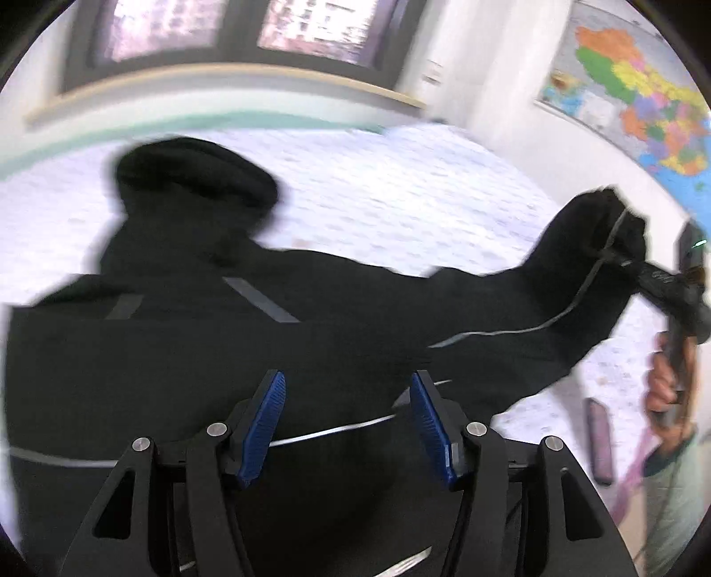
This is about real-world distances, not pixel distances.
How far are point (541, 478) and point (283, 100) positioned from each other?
0.93 m

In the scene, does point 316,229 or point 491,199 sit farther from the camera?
point 491,199

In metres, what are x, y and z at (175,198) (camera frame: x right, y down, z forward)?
(-0.253, -0.153, 0.318)

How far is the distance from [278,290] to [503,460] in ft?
0.87

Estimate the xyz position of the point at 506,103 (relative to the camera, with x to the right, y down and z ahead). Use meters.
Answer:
(0.570, -0.723, 0.664)

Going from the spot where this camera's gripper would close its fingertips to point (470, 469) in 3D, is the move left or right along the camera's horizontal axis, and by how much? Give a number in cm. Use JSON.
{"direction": "right", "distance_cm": 3.4}

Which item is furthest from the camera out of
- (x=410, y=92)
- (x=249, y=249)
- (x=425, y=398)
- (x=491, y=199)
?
(x=410, y=92)

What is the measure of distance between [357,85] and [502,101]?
53.2 centimetres

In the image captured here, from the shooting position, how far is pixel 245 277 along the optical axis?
0.29 m

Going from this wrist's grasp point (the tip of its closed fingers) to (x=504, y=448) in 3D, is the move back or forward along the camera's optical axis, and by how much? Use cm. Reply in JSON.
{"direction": "back", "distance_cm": 7.0}

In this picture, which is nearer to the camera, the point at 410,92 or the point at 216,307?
the point at 216,307

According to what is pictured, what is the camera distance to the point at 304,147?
1.970 feet

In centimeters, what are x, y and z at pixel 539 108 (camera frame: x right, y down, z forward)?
(67.0, -68.7, 59.2)

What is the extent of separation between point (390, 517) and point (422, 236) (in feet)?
1.51

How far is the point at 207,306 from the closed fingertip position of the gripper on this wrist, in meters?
0.18

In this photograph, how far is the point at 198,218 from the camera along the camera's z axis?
0.32 m

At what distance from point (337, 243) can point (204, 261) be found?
209 mm

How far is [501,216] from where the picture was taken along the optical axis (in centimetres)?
56.5

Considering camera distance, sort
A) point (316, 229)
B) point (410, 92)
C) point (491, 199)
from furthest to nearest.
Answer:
1. point (410, 92)
2. point (491, 199)
3. point (316, 229)

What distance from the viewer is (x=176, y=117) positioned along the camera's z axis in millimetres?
522

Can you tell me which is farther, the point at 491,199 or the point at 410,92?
the point at 410,92

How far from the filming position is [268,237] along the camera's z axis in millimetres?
387

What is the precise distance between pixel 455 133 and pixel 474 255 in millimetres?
542

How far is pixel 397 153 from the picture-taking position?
0.69m

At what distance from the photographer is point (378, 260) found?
422 millimetres

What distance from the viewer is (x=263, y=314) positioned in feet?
0.84

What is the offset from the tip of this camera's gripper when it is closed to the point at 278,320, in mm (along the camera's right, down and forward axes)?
(-68, -18, 126)
